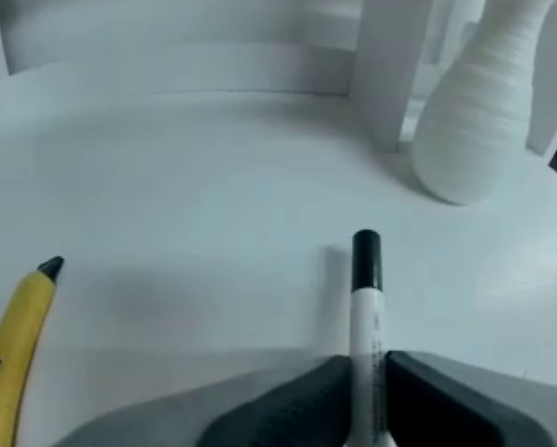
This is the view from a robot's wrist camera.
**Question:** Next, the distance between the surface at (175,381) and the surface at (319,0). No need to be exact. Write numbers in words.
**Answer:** five hundred eighty-eight millimetres

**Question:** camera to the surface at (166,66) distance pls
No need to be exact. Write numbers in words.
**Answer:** four hundred twenty-five millimetres

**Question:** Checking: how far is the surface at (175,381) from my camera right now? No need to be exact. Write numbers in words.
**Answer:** one hundred nineteen millimetres

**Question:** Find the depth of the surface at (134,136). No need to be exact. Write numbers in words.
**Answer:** three hundred twenty-two millimetres

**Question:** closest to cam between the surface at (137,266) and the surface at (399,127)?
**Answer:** the surface at (137,266)

